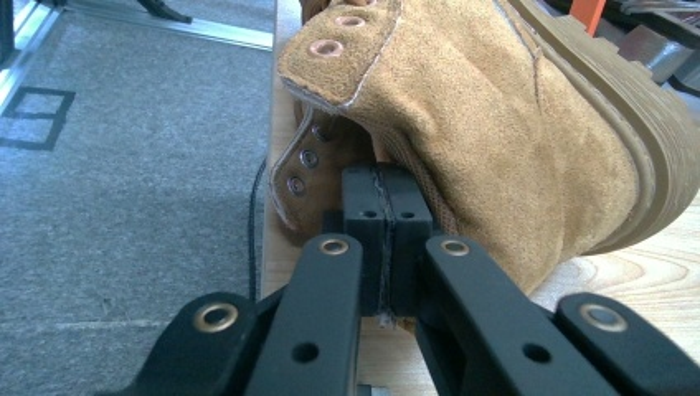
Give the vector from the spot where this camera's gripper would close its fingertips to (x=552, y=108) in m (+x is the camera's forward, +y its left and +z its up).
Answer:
(0.004, -0.059, 0.024)

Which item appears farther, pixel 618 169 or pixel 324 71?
pixel 618 169

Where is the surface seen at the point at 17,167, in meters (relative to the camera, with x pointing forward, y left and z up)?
(0.759, 0.710, 0.066)

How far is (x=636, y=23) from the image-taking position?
1.122 ft

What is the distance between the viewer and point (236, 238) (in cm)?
81.9

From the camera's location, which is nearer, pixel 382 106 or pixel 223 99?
pixel 382 106

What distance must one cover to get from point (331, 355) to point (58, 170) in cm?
97.4

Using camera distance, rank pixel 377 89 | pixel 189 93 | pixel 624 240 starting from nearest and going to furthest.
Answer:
pixel 377 89
pixel 624 240
pixel 189 93

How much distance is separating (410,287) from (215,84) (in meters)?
1.121

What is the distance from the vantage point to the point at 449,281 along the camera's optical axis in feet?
0.215

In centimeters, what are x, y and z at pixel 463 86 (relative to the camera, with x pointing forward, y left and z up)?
(9.8, -3.1, 3.1)

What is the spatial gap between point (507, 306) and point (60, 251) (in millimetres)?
875

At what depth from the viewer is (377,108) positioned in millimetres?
92

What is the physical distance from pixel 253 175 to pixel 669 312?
852mm

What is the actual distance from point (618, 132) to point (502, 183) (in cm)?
6.6

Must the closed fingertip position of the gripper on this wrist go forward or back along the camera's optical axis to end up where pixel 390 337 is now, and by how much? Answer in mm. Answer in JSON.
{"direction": "forward", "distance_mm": 39}

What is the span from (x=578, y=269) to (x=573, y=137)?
0.111 m

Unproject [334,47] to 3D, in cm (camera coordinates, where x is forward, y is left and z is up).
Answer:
(9.6, 0.4, 4.1)

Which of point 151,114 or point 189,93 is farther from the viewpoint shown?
point 189,93

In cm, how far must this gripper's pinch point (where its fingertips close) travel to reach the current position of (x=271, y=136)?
9.6

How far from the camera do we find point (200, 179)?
2.872ft

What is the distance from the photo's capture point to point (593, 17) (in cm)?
33.1

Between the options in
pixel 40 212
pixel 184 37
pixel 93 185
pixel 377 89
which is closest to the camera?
pixel 377 89

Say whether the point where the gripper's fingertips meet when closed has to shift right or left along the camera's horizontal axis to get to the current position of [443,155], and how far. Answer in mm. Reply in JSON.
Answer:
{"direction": "right", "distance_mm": 20}

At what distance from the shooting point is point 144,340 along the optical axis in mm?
658

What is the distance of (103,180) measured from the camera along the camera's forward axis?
2.627 feet

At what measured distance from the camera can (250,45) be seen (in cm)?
121.5
